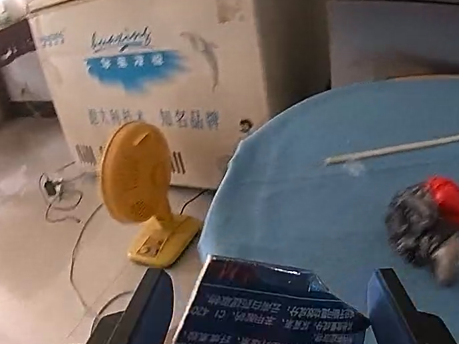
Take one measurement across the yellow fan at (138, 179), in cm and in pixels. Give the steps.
True size ≈ 47.2 cm
Endpoints: (117, 129), (173, 263)
Apparent size = √((173 - 117)² + (263 - 129)²) = 145 px
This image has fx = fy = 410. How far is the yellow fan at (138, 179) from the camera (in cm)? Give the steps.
Depth = focal length × true size / apparent size = 410 × 47.2 / 145 = 133.5 cm
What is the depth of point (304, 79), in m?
1.498
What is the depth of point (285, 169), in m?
0.637
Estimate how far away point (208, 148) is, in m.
1.489
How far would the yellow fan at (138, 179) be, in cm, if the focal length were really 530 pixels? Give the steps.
Depth = focal length × true size / apparent size = 530 × 47.2 / 145 = 172.5 cm
